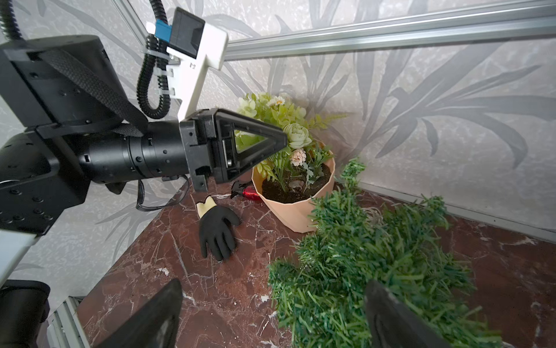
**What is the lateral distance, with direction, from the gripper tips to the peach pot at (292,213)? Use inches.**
right: 1.7

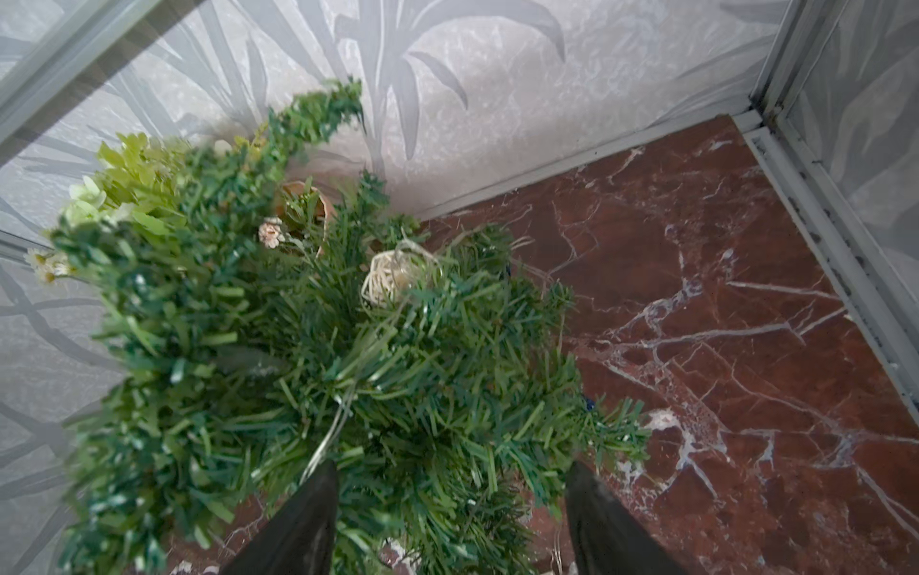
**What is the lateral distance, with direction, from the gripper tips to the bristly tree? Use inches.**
left: 0.5

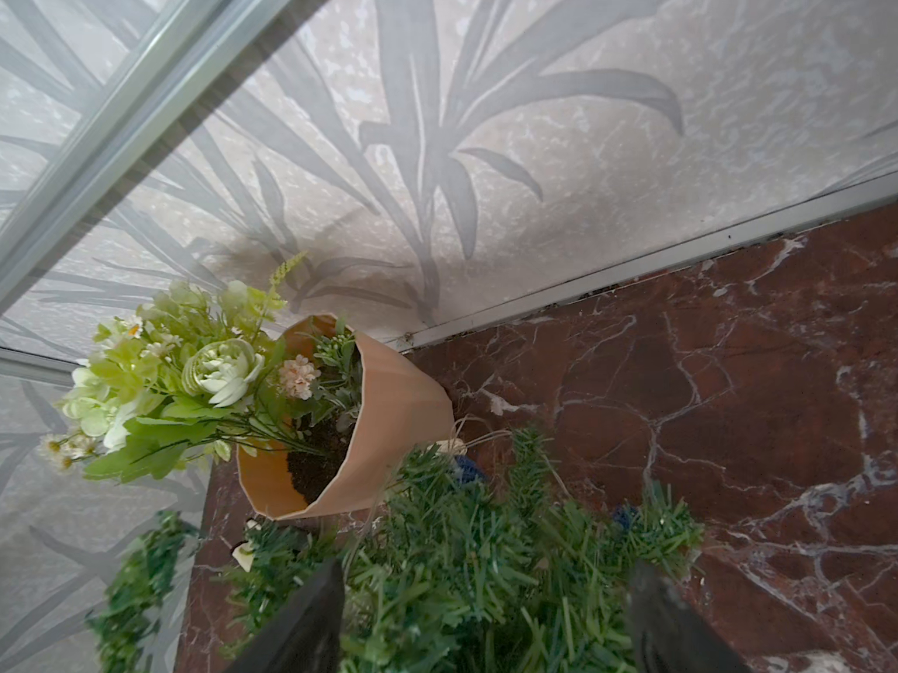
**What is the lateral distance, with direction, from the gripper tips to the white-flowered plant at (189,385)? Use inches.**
left: 9.1

